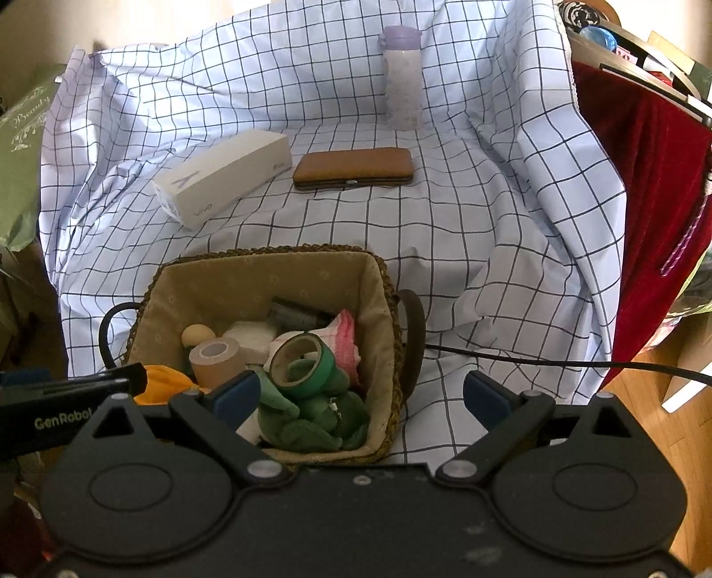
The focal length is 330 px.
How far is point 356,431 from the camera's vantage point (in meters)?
0.221

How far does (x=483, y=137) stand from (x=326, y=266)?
325 millimetres

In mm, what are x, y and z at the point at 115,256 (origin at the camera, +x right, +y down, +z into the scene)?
(-338, -52, 353)

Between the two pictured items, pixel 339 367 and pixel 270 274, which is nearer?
pixel 339 367

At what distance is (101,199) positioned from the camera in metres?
0.418

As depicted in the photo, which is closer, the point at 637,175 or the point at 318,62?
the point at 637,175

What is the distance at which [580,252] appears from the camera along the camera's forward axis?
0.270m

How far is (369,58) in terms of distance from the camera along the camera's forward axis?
49.0cm

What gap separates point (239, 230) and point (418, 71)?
0.383 m

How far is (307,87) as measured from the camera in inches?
20.72

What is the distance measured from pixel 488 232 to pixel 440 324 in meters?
0.111

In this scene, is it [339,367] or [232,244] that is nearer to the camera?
[339,367]

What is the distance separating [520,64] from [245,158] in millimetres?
368

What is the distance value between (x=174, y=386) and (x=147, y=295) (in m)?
0.115

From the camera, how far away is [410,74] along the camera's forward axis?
0.443 m

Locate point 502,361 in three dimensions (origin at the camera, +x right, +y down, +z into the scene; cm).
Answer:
(13.8, 6.7, 31.0)

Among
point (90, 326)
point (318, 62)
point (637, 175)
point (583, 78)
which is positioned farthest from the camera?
point (318, 62)

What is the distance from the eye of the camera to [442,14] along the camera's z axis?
406mm

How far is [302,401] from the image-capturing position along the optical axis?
213 millimetres

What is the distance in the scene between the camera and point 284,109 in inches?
21.53

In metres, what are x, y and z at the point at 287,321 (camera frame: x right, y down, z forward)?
(-0.076, 0.026, 0.316)

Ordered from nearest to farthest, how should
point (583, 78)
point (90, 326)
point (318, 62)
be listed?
point (583, 78) → point (90, 326) → point (318, 62)

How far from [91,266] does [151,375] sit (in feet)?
0.900
